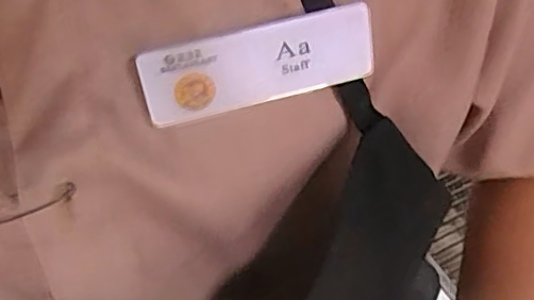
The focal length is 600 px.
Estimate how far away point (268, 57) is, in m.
0.191
